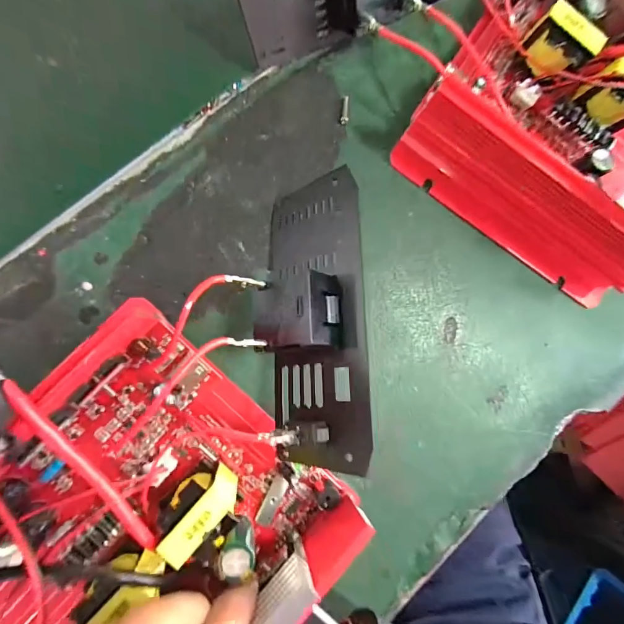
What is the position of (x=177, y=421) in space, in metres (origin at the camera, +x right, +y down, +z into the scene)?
(-0.065, 0.053, 0.182)

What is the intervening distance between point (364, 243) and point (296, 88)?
0.325 feet

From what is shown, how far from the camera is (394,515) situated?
0.706 ft

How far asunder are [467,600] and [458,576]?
2.0 cm

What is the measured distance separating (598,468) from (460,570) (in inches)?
26.99

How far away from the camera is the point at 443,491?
22.2 centimetres

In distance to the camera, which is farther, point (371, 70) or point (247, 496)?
point (371, 70)

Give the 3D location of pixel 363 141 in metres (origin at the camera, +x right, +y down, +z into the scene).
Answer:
(0.031, -0.103, 0.225)

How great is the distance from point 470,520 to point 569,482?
939 mm

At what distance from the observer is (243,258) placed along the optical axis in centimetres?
21.0

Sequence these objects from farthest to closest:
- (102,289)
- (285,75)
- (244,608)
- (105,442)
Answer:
1. (285,75)
2. (102,289)
3. (105,442)
4. (244,608)

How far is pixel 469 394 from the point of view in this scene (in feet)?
0.74

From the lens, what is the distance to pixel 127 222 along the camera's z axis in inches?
7.87

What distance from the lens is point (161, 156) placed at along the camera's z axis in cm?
20.8

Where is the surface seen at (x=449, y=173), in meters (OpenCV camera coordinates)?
(0.083, -0.083, 0.225)

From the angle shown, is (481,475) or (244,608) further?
(481,475)

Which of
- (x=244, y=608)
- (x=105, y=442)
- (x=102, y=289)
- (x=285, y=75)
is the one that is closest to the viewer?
(x=244, y=608)

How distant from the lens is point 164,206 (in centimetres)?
20.3

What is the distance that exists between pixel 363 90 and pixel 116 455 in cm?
24.1

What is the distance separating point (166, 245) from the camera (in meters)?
0.20

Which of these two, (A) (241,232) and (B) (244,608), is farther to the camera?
(A) (241,232)

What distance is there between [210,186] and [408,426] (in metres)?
0.18

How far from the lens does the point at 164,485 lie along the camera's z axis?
17.3 centimetres
